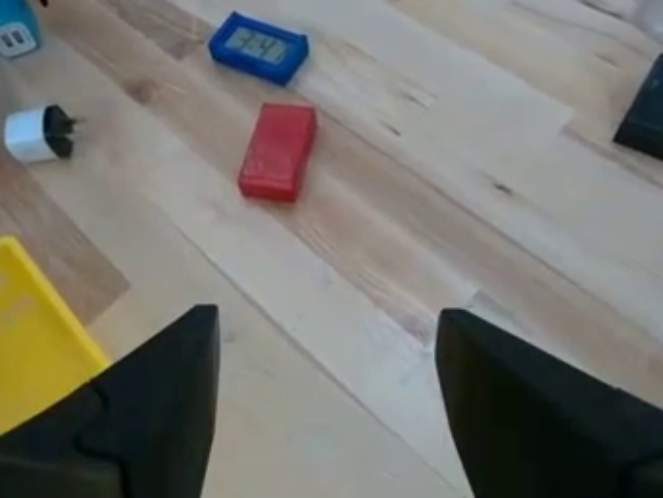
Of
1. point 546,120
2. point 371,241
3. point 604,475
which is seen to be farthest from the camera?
point 546,120

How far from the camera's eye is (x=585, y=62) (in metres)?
0.409

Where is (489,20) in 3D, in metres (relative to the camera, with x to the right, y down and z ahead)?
(0.107, -0.157, 0.433)

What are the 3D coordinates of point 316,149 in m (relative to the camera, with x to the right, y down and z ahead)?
(-0.011, -0.064, 0.396)

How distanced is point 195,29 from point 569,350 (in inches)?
13.11

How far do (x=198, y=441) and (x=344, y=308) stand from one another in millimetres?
260

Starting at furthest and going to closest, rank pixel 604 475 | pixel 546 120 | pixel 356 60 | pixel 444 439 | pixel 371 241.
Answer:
pixel 356 60 → pixel 546 120 → pixel 371 241 → pixel 444 439 → pixel 604 475

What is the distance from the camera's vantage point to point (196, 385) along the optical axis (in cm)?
8.5

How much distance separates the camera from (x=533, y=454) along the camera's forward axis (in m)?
0.077

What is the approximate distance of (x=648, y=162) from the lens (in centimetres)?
37.3

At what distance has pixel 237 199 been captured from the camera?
383mm

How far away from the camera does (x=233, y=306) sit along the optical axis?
13.83 inches

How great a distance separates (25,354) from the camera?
1.127 feet

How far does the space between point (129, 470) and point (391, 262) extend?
30.2 centimetres

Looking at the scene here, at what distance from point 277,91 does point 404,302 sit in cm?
17.3

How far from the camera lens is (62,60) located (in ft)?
1.482

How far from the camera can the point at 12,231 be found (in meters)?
0.386

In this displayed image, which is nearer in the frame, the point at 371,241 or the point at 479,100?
the point at 371,241

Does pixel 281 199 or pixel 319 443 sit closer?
pixel 319 443

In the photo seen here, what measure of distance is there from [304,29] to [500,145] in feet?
0.536

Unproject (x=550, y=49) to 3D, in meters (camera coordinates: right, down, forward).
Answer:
(0.141, -0.131, 0.417)

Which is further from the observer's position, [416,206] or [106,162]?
[106,162]
